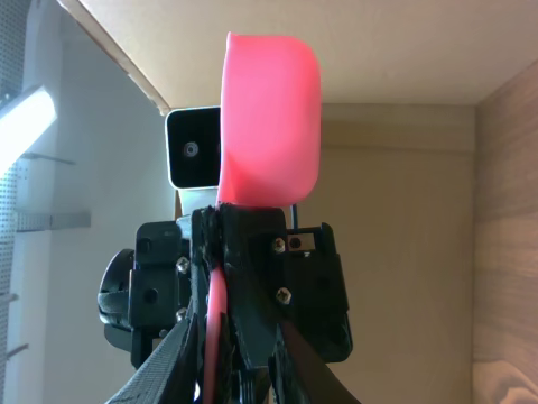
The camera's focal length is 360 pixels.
[INFO] the pink scoop size along longest axis: 5.8 centimeters
[INFO] width of the pink scoop: 3.4 centimeters
[INFO] the pink scoop z distance from camera: 11.8 centimeters
